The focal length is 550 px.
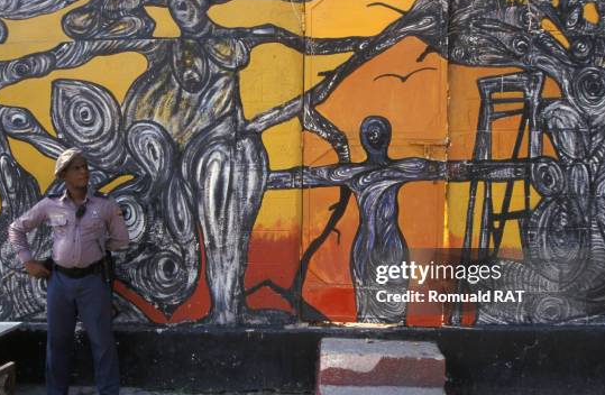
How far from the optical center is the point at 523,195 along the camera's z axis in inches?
174

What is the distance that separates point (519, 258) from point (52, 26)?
4292mm

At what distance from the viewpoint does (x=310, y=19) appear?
14.7 ft

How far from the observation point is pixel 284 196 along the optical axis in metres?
4.49

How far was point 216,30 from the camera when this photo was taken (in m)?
4.53

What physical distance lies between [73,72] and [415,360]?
355cm

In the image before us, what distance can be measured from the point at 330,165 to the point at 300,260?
0.81 metres

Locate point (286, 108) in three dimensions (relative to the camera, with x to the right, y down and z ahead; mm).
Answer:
(-128, -723, 4485)

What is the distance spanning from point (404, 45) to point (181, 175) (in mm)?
2094

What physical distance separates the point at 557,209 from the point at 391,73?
5.63 ft

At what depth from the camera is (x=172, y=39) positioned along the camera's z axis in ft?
14.9

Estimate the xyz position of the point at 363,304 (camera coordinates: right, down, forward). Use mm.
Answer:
(494, 875, 4488)

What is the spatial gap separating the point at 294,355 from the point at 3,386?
2.08 m

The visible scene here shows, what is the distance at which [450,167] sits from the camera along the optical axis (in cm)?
444

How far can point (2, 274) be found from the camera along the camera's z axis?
4673 millimetres

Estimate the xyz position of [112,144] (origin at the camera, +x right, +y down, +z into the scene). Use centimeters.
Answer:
(-158, -44, 459)

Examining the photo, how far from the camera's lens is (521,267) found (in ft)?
14.6

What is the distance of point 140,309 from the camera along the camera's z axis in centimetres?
460
